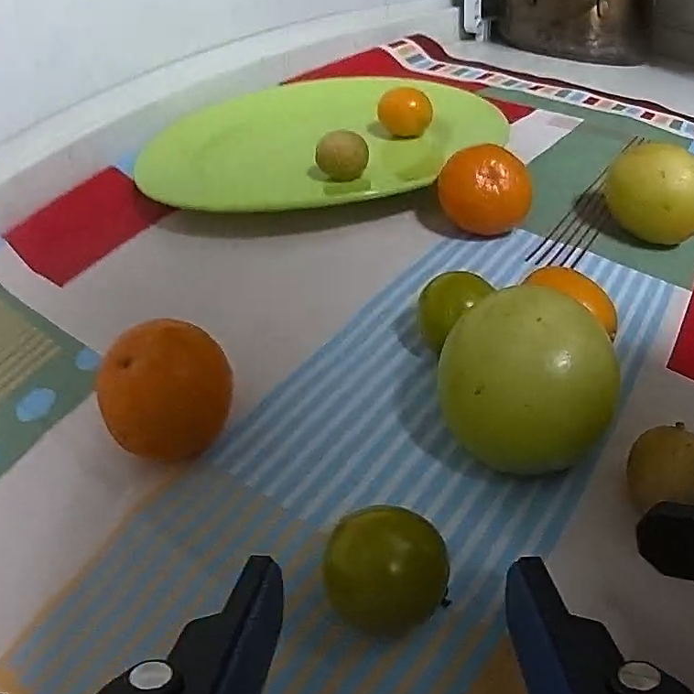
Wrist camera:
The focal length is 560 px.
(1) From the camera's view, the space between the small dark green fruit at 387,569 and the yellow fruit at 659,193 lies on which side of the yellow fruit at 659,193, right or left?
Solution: left
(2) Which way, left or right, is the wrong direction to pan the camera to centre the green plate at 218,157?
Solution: right
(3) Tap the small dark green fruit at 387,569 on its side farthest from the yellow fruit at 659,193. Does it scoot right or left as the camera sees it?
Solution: right
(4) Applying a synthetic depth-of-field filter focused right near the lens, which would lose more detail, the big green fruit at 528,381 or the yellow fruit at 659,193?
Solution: the yellow fruit
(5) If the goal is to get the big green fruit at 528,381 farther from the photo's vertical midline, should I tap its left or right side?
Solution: left
